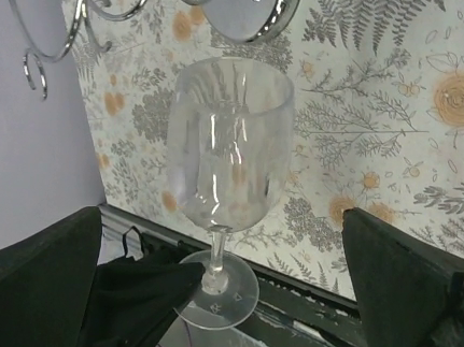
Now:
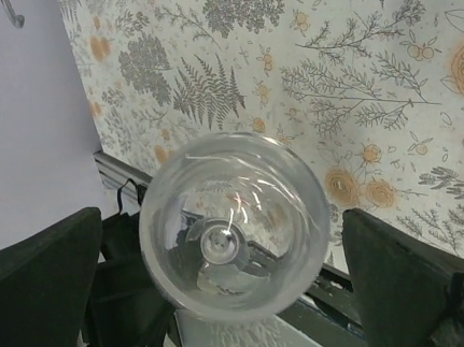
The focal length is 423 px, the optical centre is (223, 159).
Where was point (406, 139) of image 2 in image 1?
[400, 164]
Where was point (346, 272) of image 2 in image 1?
[351, 295]
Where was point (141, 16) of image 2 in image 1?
[158, 72]
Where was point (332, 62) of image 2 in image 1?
[334, 103]
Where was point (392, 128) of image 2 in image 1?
[388, 155]
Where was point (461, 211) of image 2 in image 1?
[452, 224]
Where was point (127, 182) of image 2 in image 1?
[130, 230]
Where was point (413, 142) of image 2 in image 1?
[407, 166]
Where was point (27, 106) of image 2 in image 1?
[37, 158]
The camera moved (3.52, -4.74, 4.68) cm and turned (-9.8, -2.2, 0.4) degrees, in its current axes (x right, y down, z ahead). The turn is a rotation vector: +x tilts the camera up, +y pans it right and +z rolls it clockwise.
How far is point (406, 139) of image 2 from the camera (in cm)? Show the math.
Match in image 1: (400, 164)
Lens distortion: small
With the camera's turn undone = (400, 164) rotated by (9.8, 2.2, -0.4) degrees = (422, 89)
Disparity in y = 89 - 139 = -50 px
Pixels from centre = 89 - 159 = -70 px
Depth = (focal length * move down - pixels from centre * move ahead) / disparity = (423 * (-4.74) - (-70) * 4.68) / (-50) = (-2005.02 - (-327.6)) / (-50) = -1677.42 / (-50) = 33.5 cm
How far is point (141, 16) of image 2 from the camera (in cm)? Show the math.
Match in image 1: (158, 72)
Lens distortion: small
With the camera's turn undone = (158, 72) rotated by (9.8, 2.2, -0.4) degrees = (171, -6)
Disparity in x = 171 - 141 = 30 px
Pixels from centre = 171 - 223 = -52 px
Depth = (focal length * move right - pixels from centre * move ahead) / disparity = (423 * 3.52 - (-52) * 4.68) / 30 = (1488.96 - (-243.36)) / 30 = 1732.32 / 30 = 57.7 cm
